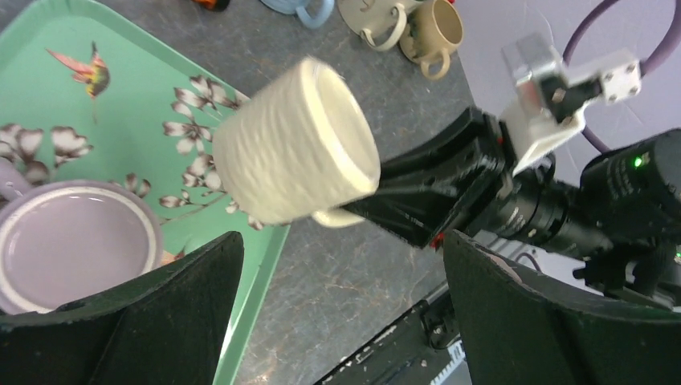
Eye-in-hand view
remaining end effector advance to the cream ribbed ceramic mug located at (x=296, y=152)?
0.068m from the fingertips.
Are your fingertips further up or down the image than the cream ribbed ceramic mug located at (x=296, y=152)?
In the image, the fingertips appear further down.
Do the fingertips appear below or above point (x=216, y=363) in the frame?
The fingertips appear above point (x=216, y=363) in the frame.
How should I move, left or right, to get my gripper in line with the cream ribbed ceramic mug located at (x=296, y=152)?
Left, as far as I can tell.
